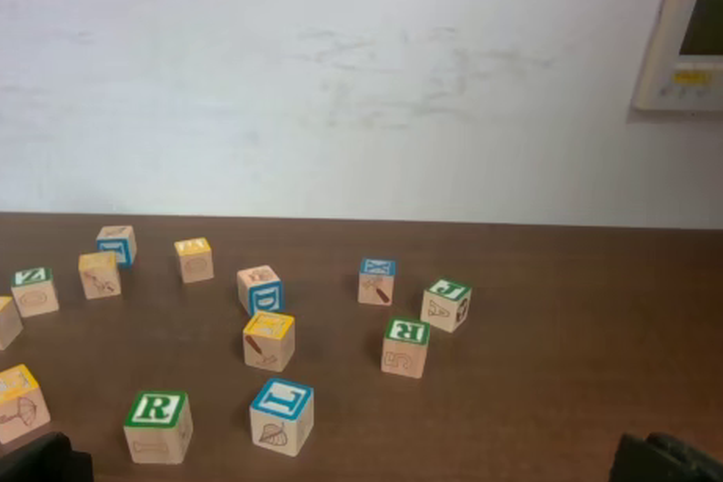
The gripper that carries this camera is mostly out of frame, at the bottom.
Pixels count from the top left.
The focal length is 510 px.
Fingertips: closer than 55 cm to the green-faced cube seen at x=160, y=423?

Yes.

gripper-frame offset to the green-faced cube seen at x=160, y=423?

Left by 9.6 cm; down by 12.6 cm; forward by 16.0 cm.

